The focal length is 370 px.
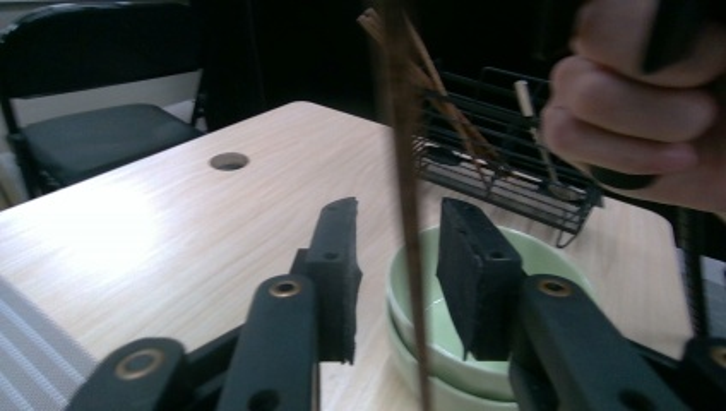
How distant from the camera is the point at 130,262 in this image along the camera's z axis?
32.5cm

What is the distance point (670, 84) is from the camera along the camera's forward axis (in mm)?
117

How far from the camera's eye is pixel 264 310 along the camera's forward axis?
63 mm

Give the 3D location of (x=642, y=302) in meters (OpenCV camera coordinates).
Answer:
(0.264, 0.092, 0.347)

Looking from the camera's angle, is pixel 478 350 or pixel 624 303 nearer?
pixel 478 350

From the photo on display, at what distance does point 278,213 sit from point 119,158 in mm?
714

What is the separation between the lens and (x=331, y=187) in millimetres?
456

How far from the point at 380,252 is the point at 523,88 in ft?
0.646

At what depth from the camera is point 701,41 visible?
0.349 feet

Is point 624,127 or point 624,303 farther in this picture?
point 624,303

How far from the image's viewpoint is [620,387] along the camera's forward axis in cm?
4.8

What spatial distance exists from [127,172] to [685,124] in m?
0.503

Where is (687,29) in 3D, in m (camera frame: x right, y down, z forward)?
(0.086, -0.046, 0.098)

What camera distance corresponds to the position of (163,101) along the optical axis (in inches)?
59.08

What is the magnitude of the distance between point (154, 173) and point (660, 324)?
1.794 ft

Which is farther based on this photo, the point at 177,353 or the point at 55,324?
the point at 55,324

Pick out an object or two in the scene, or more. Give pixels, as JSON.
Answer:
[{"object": "chopstick", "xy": [403, 172]}]

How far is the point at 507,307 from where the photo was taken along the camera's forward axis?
0.256 feet
